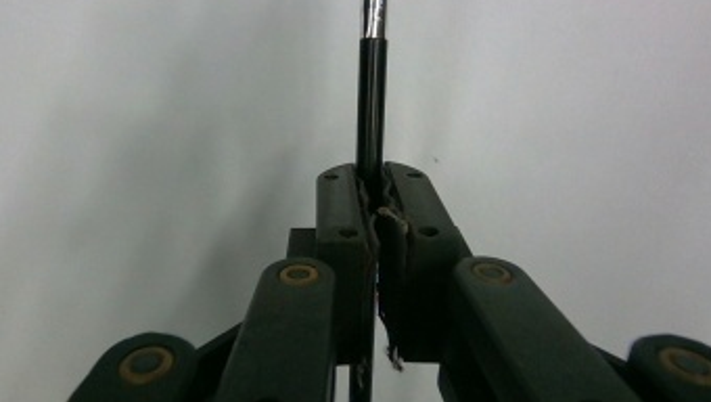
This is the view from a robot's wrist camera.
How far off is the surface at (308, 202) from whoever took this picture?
Approximately 15.4 cm

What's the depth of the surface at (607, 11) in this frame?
Approximately 15.6 cm

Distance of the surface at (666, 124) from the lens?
Approximately 15.9 cm

